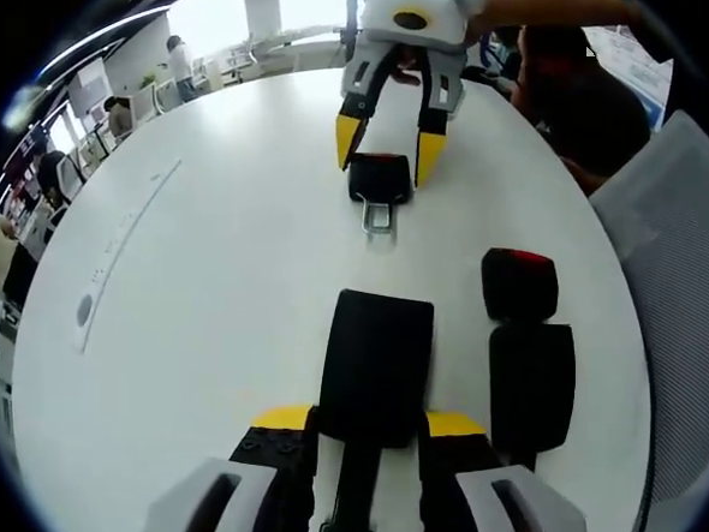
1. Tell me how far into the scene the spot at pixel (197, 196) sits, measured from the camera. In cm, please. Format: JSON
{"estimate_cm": 23.0}
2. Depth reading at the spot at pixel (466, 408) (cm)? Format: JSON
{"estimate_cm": 11.8}
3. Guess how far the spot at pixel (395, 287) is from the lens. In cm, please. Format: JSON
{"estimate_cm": 16.2}
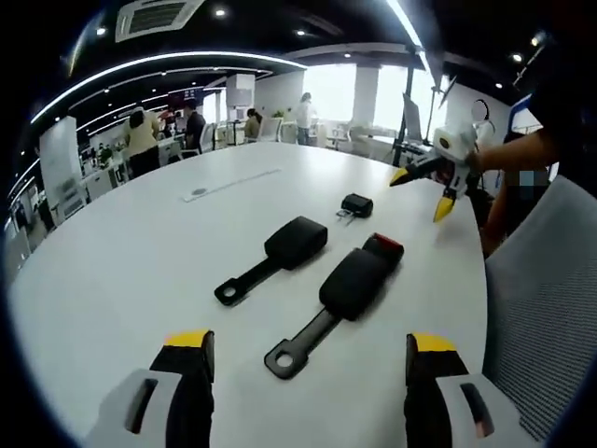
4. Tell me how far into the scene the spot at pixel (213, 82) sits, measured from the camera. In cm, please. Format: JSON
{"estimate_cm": 403.6}
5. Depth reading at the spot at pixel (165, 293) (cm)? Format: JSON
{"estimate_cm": 18.0}
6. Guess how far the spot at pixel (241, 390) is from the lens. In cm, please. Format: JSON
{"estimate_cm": 11.5}
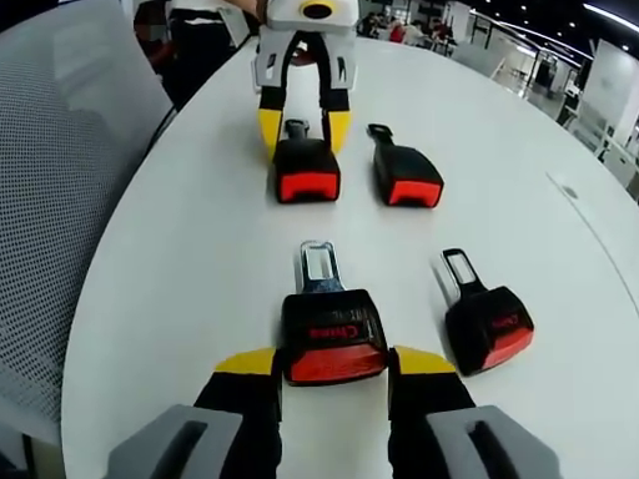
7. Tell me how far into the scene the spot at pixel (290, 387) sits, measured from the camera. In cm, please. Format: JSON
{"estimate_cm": 12.5}
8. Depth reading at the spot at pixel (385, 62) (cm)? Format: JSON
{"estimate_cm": 71.0}
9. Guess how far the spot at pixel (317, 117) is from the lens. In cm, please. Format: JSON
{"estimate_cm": 34.8}
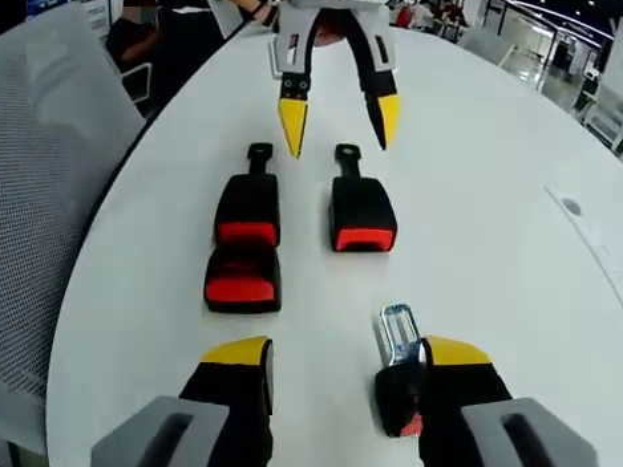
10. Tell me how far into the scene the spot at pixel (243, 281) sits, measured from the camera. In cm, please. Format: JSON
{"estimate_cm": 17.5}
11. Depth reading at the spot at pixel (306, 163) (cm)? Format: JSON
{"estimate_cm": 30.9}
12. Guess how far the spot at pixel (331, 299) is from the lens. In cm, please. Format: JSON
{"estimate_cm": 20.1}
